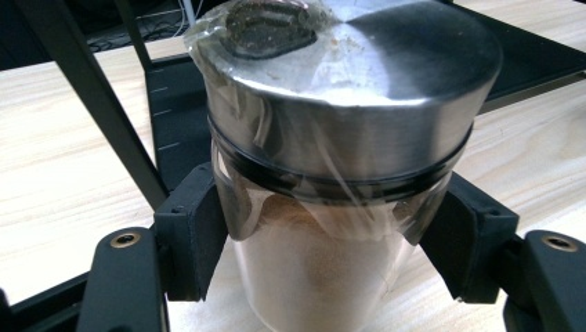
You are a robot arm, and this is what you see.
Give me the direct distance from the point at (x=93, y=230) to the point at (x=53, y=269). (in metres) 0.026
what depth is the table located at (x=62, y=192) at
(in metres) 0.197
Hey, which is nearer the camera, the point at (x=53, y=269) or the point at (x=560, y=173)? point at (x=53, y=269)
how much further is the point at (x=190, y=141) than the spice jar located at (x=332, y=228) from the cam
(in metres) 0.164
